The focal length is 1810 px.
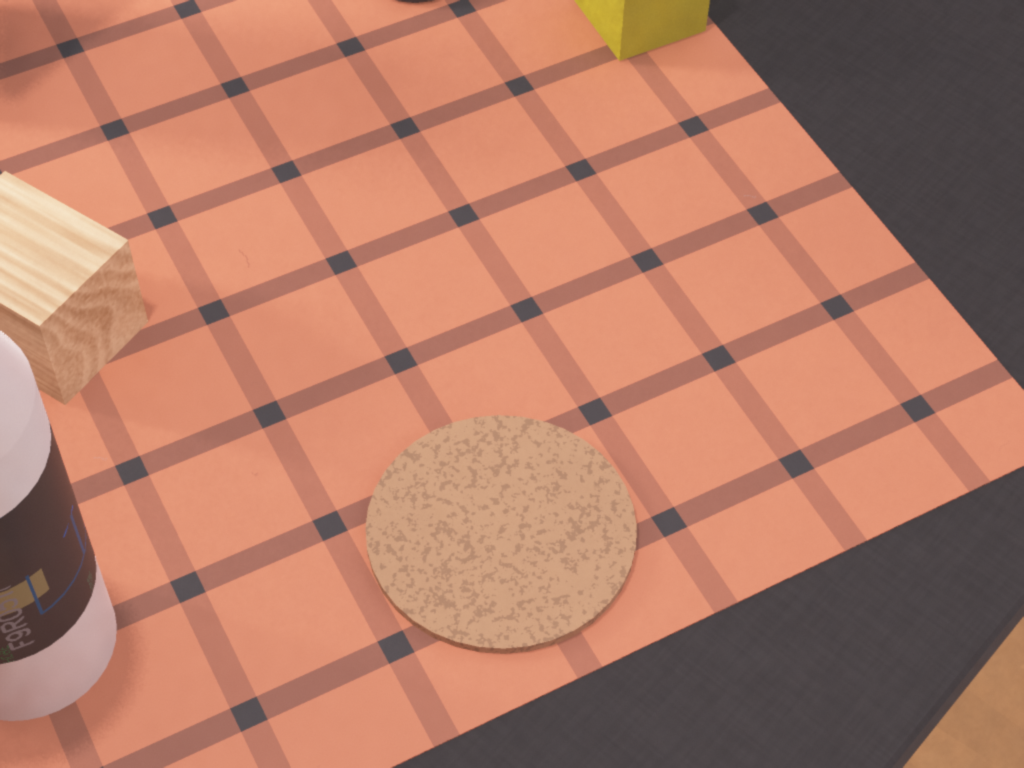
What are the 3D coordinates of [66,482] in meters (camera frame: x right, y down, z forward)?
(-0.132, 0.029, 0.536)

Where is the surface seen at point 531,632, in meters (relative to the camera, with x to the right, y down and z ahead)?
(0.007, 0.083, 0.607)

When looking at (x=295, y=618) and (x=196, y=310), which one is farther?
(x=196, y=310)

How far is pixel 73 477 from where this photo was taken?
2.116 feet

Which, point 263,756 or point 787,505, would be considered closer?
point 263,756

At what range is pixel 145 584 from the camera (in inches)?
24.41

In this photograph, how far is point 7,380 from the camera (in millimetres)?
485

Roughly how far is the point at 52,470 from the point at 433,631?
0.150 meters

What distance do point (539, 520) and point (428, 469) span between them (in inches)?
1.75

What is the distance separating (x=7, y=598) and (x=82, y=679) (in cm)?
6.8

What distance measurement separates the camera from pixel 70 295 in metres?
0.632

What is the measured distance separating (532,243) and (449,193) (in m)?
0.042

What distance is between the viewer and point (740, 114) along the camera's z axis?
0.754 m

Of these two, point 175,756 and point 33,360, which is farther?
point 33,360

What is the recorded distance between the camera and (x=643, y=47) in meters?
0.770

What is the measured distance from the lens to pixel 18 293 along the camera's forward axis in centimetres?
63.2

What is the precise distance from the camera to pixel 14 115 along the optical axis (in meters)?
0.748
